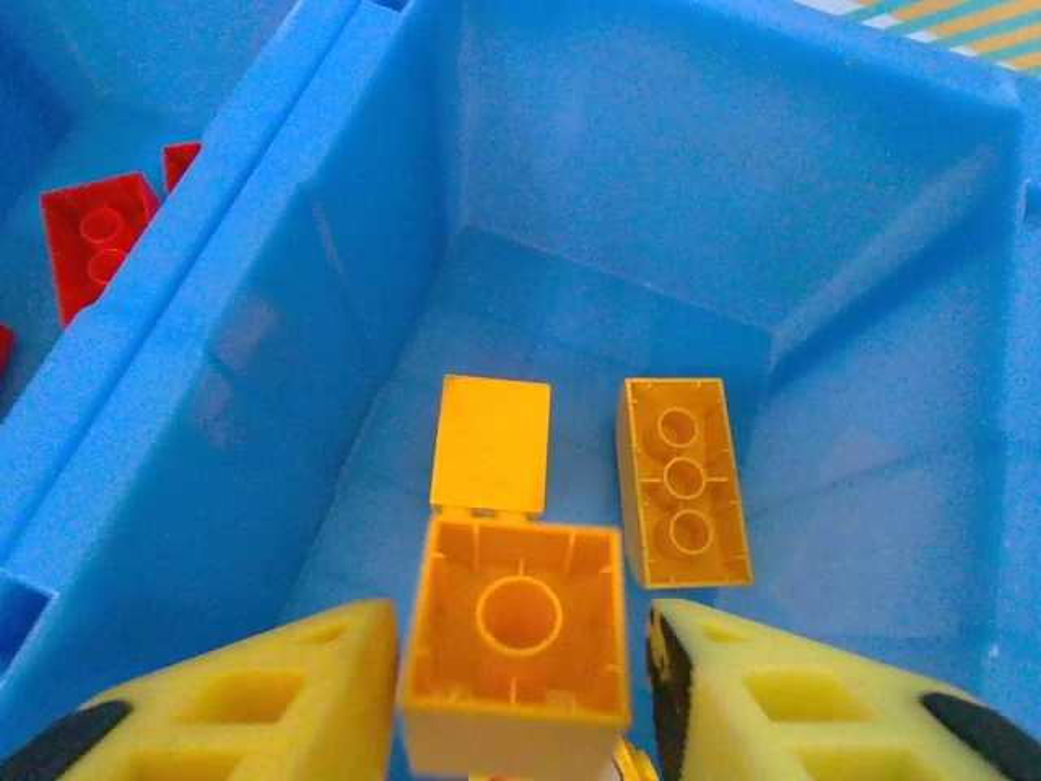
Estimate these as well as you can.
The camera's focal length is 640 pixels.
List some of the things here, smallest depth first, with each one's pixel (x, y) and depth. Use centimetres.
1. blue plastic bin: [820, 217]; 17.5 cm
2. red toy brick: [90, 228]; 20.6 cm
3. red toy brick: [179, 157]; 21.5 cm
4. blue plastic bin: [88, 90]; 23.4 cm

